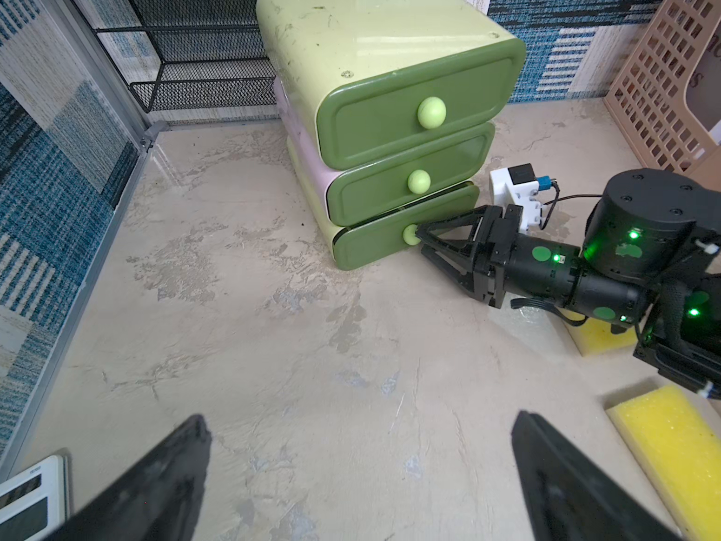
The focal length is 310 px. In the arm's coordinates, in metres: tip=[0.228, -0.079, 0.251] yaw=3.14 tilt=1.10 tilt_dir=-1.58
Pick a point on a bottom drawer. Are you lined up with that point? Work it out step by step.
Bottom drawer: pixel (369, 246)
Where the gripper would land if it went straight down: (365, 476)
Offset right in the picture ≈ 0.006 m
Offset up in the picture ≈ 0.216 m
Picture right, in the arm's axes = (cos(yaw), sin(yaw)) = (cos(3.14), sin(3.14)) = (-1.000, 0.002)
Picture up, in the arm's axes = (-sin(yaw), cos(yaw)) = (-0.002, -1.000)
Move = offset right × picture right + offset up × picture up = 0.006 × (-1.000, 0.002) + 0.216 × (-0.002, -1.000) = (-0.006, -0.216) m
New position = tip + move = (0.228, -0.079) + (-0.006, -0.216) = (0.222, -0.295) m
Distance to move = √((-0.006)² + (-0.216)²) = 0.216 m
Lined up (within 0.02 m)? 0.216 ≥ 0.02, so no
